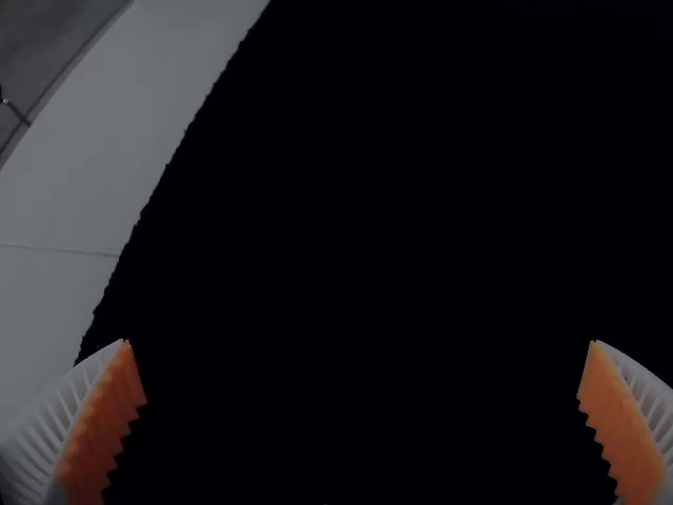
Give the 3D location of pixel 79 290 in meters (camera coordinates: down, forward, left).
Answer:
(0.017, 0.320, 0.179)

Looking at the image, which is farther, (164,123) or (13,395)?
(164,123)

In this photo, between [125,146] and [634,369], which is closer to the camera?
[634,369]

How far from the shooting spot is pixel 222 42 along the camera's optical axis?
1.610 ft

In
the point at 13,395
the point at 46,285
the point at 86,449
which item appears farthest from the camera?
the point at 46,285

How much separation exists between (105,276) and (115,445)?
0.247 meters

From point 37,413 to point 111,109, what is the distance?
1.363 feet

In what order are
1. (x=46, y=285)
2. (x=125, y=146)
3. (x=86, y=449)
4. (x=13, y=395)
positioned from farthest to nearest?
(x=125, y=146) > (x=46, y=285) > (x=13, y=395) > (x=86, y=449)

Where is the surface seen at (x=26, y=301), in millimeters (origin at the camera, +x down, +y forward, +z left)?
(25, 318, 224)

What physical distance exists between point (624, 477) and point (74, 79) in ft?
1.867

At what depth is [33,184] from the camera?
0.390 m

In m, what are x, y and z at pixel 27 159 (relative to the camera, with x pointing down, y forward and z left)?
(-0.090, 0.412, 0.294)

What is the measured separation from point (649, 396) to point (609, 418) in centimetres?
1.1

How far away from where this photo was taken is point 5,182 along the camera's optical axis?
15.63 inches

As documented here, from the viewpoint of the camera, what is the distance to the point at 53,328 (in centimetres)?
30.3

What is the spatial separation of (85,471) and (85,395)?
1.7 cm

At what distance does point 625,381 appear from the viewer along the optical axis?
4.28 inches

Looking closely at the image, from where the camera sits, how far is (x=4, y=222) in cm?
36.6

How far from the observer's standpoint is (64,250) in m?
0.342

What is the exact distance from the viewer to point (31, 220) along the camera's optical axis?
1.196 feet

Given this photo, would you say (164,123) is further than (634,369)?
Yes

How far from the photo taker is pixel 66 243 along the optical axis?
0.346m

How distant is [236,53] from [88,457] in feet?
1.393
